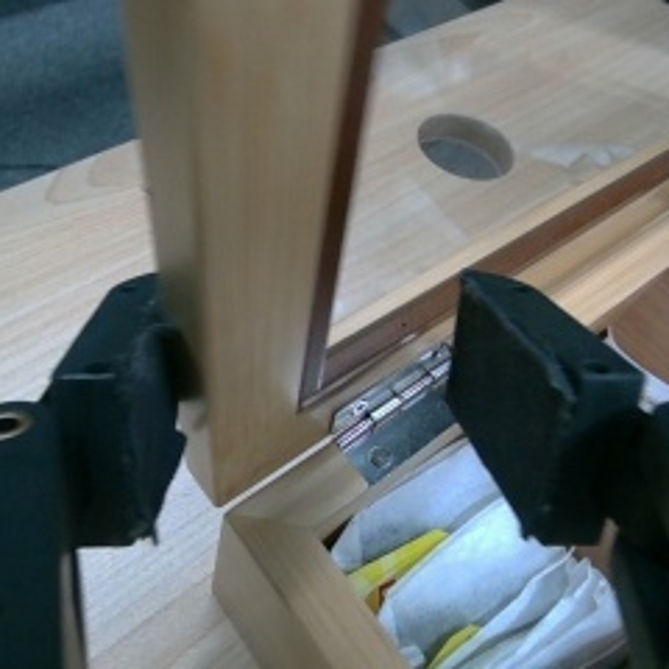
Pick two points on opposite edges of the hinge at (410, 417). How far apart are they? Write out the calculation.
True size ≈ 1.6 cm
Opposite edges: (383, 381), (428, 441)
Apparent size = sqrt((428 - 383)^2 + (441 - 381)^2) = 75 px
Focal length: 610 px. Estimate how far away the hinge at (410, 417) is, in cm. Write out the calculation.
Depth = focal length * true size / apparent size = 610 * 1.6 / 75 = 13.0 cm
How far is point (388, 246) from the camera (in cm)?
26.0
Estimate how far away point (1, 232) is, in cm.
23.9
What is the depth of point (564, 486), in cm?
7.8
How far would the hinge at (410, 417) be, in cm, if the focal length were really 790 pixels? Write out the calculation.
Depth = focal length * true size / apparent size = 790 * 1.6 / 75 = 16.9 cm
